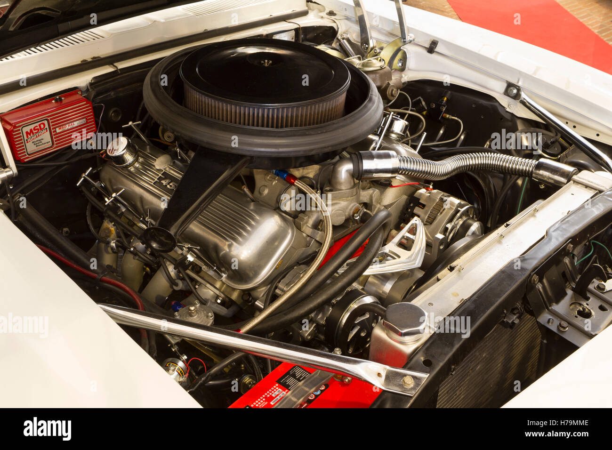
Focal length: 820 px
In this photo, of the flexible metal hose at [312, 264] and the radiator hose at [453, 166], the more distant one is the radiator hose.
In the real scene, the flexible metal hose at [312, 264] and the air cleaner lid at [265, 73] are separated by 0.41 metres, point to point.
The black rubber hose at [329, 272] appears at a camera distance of 1.62 metres.
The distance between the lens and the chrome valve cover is 1.72 metres.
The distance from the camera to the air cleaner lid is 1.68 metres.
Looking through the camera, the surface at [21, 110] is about 1.69 metres away.
